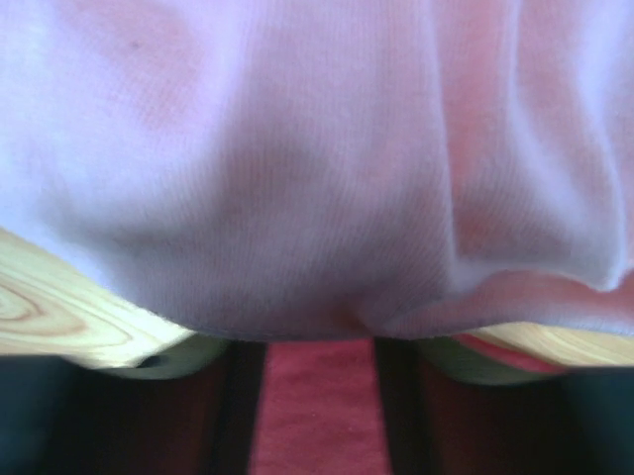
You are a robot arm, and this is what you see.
How far is the point at (386, 238) from the point at (395, 460), in cm? Answer: 7.3
the depth at the point at (168, 285), in cm? Answer: 6.8
Please report the distance between the lens and the point at (221, 386). In cm, please. Answer: 7.9
